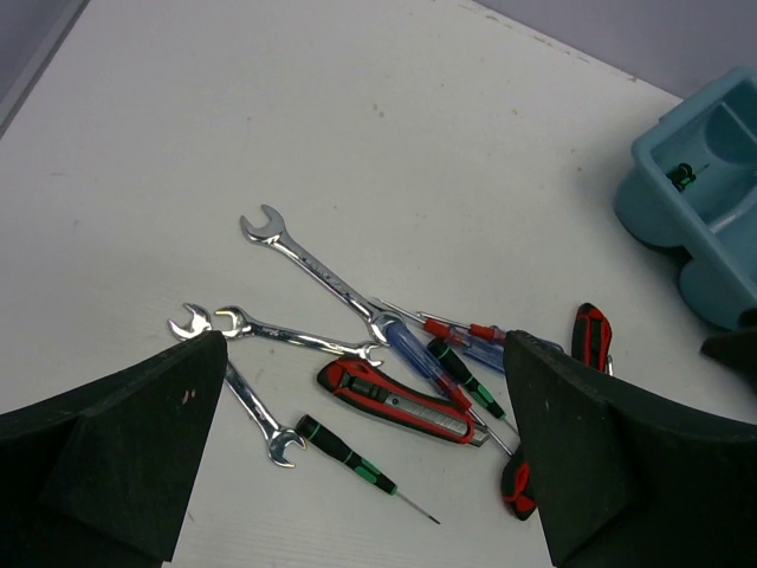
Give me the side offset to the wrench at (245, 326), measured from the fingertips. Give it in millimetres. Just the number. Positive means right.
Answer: -109
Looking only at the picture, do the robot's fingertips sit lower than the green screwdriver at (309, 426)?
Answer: no
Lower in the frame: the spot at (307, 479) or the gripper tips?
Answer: the spot at (307, 479)
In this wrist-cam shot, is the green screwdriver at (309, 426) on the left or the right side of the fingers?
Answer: left
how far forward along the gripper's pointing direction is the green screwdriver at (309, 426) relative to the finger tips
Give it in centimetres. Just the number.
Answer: 7
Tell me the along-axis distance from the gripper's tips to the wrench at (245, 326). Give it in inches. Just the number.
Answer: 6
